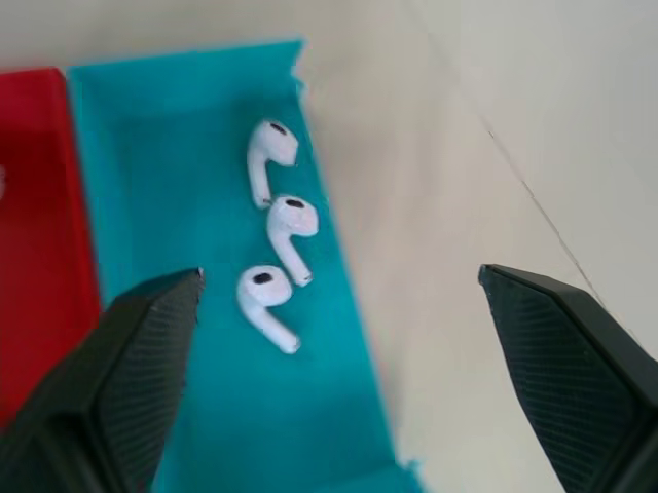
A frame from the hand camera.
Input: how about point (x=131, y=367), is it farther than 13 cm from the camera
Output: No
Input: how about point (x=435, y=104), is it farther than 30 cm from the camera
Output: No
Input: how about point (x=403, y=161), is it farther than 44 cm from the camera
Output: No
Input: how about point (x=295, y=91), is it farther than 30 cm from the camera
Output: No
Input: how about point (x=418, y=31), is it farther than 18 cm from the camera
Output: Yes
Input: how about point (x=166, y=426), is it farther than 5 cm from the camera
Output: Yes
